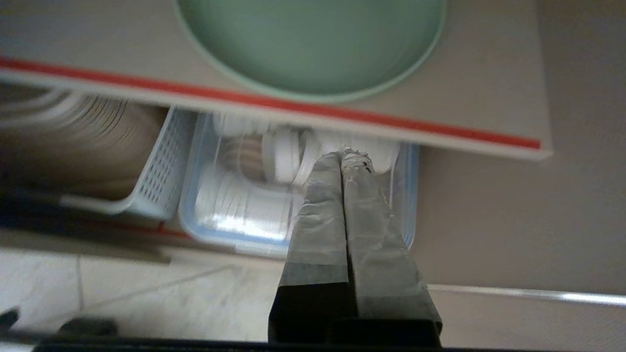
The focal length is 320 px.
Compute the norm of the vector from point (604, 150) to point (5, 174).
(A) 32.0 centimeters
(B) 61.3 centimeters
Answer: B
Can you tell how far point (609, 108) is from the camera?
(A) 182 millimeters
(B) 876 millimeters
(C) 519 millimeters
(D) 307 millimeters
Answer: A
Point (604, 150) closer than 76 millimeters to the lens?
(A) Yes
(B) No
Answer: B
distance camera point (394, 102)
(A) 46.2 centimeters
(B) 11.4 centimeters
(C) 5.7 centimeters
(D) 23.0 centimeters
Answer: D
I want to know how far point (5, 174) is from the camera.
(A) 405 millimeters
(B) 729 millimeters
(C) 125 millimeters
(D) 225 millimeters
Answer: A
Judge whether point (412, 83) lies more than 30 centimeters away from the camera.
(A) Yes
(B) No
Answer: B
